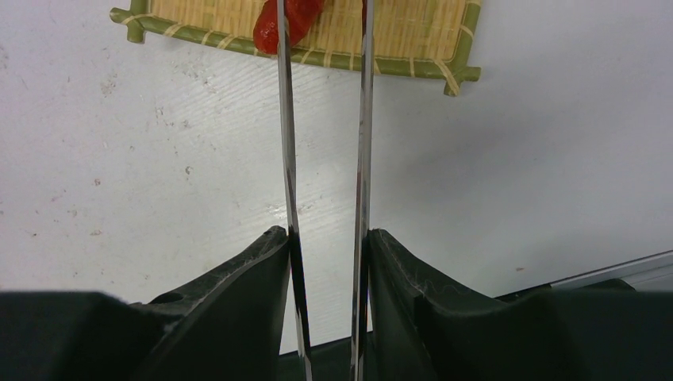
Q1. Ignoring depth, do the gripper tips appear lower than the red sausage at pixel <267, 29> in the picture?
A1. Yes.

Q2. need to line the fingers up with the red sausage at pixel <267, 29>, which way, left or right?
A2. Left.

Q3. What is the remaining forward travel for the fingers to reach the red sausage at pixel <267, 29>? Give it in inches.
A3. 4.8 inches or so.

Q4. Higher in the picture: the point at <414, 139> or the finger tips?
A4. The point at <414, 139> is higher in the picture.

